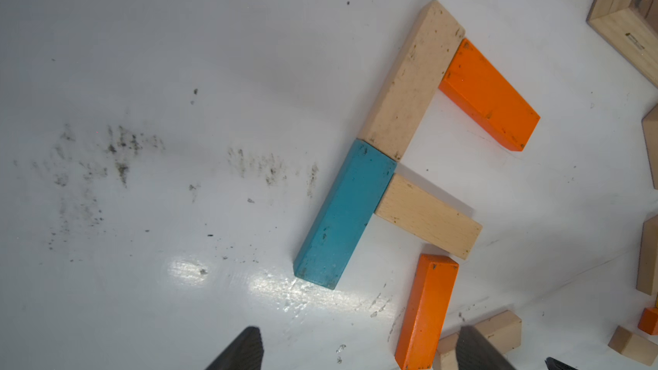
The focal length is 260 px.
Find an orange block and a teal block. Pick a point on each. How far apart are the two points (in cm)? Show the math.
Orange block: at (473, 84), depth ≈ 17.4 cm
Teal block: at (368, 169), depth ≈ 16.2 cm
Offset in the image plane ≈ 9.0 cm
Depth offset = 17.4 − 16.2 = 1.2 cm
Total distance = √(offset in the image plane² + depth offset²) = √(9.0² + 1.2²) = 9.1 cm
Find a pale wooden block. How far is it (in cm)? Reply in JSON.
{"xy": [408, 207], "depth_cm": 17.8}
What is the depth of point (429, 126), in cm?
18.5
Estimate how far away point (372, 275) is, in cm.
19.6
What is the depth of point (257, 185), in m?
0.157
